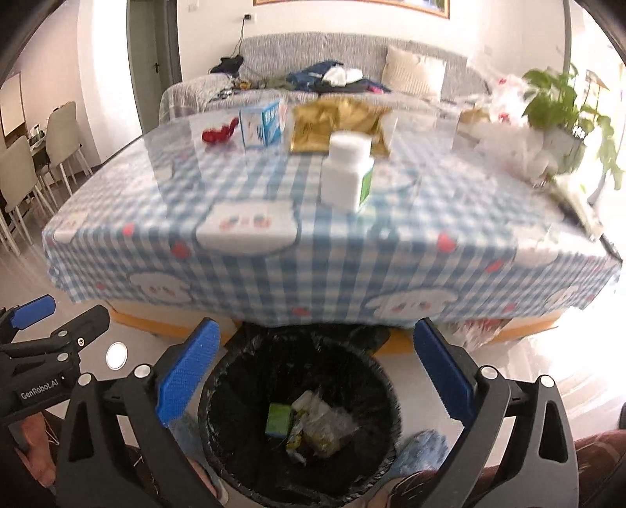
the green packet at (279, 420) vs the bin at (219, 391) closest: The bin.
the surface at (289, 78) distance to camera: 117 cm.
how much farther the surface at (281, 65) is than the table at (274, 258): 108 cm.
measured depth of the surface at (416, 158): 34 cm.
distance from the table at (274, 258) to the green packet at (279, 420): 41 cm.
